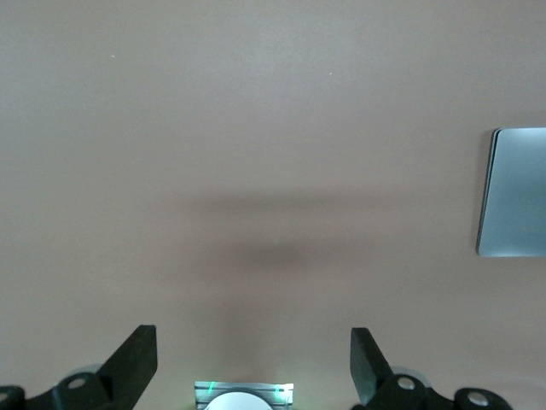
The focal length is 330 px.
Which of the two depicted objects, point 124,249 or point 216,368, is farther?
point 216,368

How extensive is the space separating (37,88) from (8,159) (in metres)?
0.13

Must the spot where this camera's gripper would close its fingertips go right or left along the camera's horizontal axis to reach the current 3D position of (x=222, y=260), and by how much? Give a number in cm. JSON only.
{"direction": "left", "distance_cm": 8.2}

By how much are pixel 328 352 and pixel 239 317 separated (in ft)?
0.59

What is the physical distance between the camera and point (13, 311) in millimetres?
619

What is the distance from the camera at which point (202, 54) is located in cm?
48.7

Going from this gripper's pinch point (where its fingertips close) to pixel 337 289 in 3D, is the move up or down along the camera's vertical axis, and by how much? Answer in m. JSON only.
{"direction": "down", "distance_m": 0.079}

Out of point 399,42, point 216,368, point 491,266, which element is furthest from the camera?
point 216,368

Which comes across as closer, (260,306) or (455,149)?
(455,149)

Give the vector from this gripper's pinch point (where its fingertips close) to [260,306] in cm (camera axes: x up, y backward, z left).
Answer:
(-11.3, -43.0, 1.7)

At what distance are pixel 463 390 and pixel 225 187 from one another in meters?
0.47

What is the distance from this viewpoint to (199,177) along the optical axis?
1.762 feet

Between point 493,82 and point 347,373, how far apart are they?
21.72 inches

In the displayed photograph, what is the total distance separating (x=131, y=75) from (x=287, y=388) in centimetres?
61.9

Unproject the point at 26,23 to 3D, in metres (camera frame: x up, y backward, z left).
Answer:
(0.273, -0.485, 0.367)

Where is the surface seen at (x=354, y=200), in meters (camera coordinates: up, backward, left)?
(0.014, -0.537, -0.128)

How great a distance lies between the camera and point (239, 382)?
2.104 ft

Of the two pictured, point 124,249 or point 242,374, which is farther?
point 242,374

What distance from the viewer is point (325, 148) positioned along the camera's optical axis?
51.7cm

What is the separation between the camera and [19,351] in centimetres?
64.3

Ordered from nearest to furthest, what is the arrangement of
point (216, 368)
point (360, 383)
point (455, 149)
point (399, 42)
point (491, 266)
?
point (360, 383) < point (399, 42) < point (455, 149) < point (491, 266) < point (216, 368)

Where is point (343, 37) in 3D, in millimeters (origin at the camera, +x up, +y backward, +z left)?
(247, -474, -98)

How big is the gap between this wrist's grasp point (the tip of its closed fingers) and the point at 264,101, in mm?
406

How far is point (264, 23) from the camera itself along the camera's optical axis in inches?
18.62

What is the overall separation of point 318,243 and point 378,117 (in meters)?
0.22

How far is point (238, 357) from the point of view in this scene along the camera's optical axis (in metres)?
0.63

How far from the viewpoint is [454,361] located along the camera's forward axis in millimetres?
609
